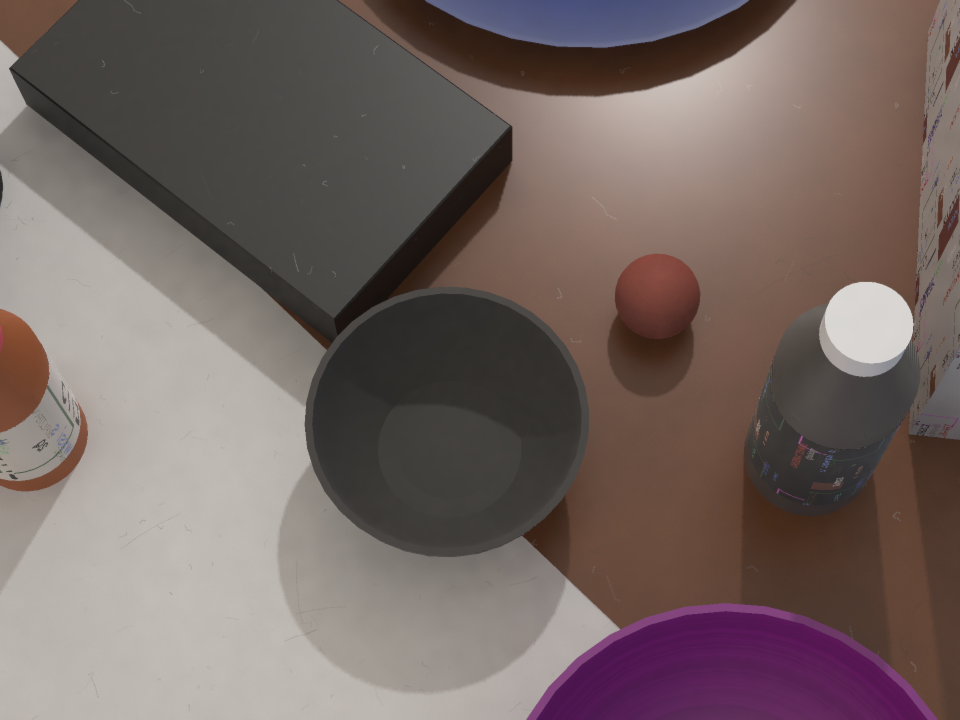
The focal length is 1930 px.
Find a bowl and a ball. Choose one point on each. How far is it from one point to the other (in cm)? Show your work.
Bowl: at (447, 421), depth ≈ 79.5 cm
Ball: at (657, 296), depth ≈ 78.1 cm
Offset across the image ≈ 10.0 cm
Depth offset = 79.5 − 78.1 = 1.4 cm
Straight-line distance = √(offset across the image² + depth offset²) = √(10.0² + 1.4²) = 10.1 cm
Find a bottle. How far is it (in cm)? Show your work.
Location: (833, 400)
Opposite edges: (771, 366), (897, 429)
Size in the image = √((897 − 771)² + (429 − 366)²) = 141 px
Physical size ≈ 5.1 cm
Distance = focal length × physical size / size in the image = 1930 × 5.1 / 141 = 69.8 cm
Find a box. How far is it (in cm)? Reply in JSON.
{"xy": [273, 137], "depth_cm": 80.9}
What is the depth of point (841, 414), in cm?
68.0
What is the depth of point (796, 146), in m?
0.842
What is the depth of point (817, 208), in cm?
83.1
